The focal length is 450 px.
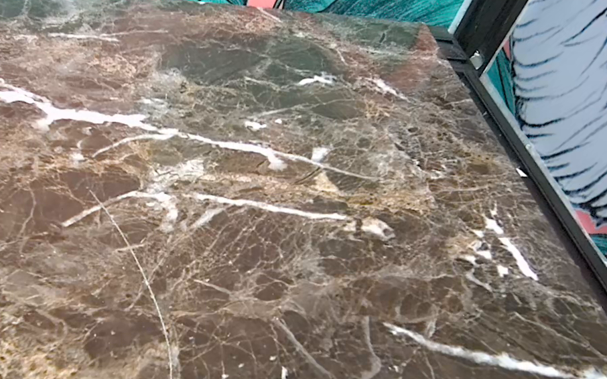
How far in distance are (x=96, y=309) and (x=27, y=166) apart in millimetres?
92

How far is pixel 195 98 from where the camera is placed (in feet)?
0.952

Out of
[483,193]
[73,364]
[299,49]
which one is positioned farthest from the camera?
[299,49]

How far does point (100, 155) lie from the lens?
233 mm

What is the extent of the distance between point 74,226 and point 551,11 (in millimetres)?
419

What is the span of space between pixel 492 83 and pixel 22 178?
0.428m

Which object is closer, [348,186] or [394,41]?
[348,186]

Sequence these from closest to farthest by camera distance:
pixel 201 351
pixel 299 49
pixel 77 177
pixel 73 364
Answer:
pixel 73 364 → pixel 201 351 → pixel 77 177 → pixel 299 49

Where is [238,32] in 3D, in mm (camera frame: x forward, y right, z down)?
(359, -53, -109)

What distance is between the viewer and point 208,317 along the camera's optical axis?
0.615ft

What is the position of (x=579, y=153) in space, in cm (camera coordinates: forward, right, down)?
(40.1, 19.3, -2.0)

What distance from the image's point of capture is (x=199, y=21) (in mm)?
356

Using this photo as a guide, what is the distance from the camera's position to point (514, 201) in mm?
303

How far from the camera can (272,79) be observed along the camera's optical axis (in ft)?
1.071

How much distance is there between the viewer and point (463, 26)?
1.636ft

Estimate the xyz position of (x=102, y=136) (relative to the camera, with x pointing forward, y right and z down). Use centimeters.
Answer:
(24.3, -11.4, -2.9)

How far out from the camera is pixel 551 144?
0.424 m

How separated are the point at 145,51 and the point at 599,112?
32.4cm

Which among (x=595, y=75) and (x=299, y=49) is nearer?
(x=299, y=49)

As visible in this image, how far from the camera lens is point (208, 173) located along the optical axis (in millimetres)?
247

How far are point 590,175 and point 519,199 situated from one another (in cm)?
11.3

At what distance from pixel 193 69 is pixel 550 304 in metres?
0.240

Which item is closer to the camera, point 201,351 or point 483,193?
point 201,351
